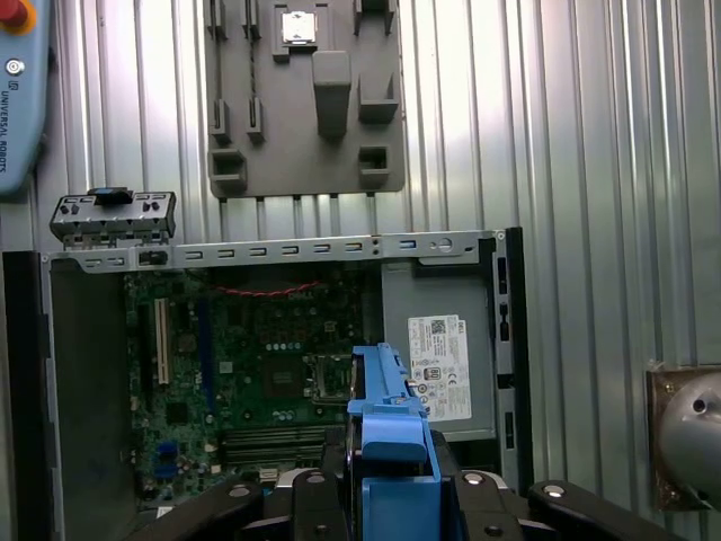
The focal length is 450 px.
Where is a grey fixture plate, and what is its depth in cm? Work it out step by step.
Position in the image: (303, 103)
Opposite edges: (207, 99), (400, 94)
Span in pixels = sqrt((400 - 207)**2 + (99 - 94)**2) = 193 px
Actual span ~ 20.1 cm
Depth = focal length * actual span / span in pixels = 450 * 20.1 / 193 = 46.9 cm
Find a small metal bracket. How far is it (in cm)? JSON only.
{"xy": [114, 215], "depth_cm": 34.0}
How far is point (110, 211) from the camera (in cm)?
34.2
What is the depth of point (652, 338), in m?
0.50
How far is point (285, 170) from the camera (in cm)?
47.5
